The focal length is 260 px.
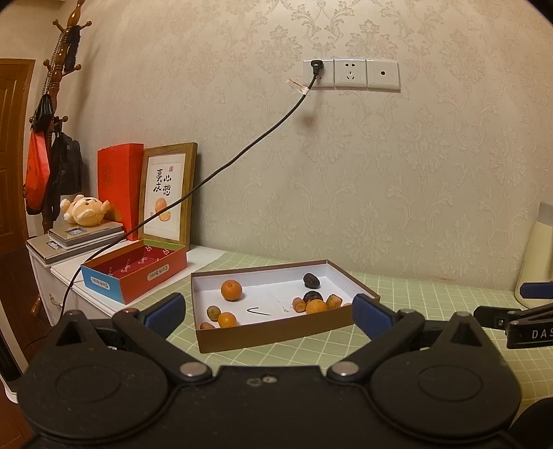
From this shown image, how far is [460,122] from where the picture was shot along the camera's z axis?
19.08 inches

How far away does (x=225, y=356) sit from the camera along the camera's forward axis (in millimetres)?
357

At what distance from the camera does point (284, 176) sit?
0.711 metres

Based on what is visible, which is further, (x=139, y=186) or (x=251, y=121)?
(x=139, y=186)

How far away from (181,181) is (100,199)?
458mm

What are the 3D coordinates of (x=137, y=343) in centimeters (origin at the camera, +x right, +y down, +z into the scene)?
(-4.3, 3.4, 6.9)

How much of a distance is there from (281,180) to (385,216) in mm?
302

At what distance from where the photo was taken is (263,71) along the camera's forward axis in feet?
2.148

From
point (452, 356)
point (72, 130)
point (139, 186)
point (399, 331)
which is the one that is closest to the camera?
point (452, 356)

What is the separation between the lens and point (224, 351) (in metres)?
0.368

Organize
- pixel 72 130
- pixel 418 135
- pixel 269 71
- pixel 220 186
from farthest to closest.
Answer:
pixel 72 130 > pixel 220 186 > pixel 269 71 > pixel 418 135

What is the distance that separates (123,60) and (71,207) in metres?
0.736

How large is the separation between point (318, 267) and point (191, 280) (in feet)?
0.995

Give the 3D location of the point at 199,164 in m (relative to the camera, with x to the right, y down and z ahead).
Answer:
(-0.239, -0.239, 0.812)

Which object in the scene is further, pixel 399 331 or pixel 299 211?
pixel 299 211

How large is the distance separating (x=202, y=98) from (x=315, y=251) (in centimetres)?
61.7

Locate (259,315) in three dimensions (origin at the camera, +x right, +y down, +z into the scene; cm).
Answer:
(-2.1, 14.9, 46.8)

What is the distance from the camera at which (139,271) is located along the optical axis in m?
0.505

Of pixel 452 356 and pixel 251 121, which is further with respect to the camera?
pixel 251 121

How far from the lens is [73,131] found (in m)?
1.133

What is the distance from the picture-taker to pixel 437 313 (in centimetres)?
44.6

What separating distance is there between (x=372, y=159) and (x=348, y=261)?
0.287 m

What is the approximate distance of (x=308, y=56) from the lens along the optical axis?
0.593m
